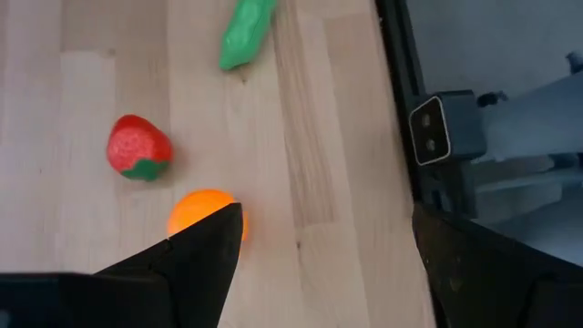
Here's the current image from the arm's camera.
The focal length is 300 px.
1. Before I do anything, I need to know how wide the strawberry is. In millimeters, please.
43 mm
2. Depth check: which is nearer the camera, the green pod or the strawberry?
The strawberry
